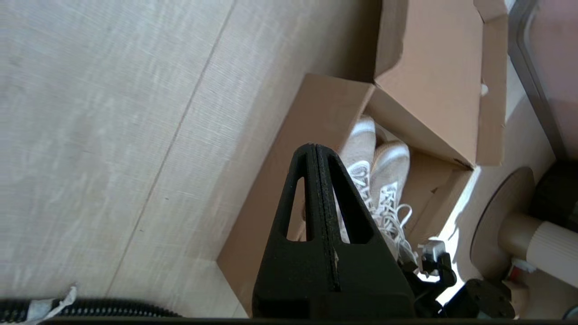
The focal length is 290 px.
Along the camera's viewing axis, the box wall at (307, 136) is 0.339 metres out.
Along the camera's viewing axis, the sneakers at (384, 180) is 0.441 metres out.
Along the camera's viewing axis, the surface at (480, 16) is 0.520 metres out.
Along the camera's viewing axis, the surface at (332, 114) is 0.319 metres out.
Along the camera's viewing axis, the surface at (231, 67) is 0.320 metres out.
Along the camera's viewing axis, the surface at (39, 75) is 0.244 metres out.
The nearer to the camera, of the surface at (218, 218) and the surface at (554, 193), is the surface at (218, 218).
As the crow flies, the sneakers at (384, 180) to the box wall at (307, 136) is 0.169 metres.
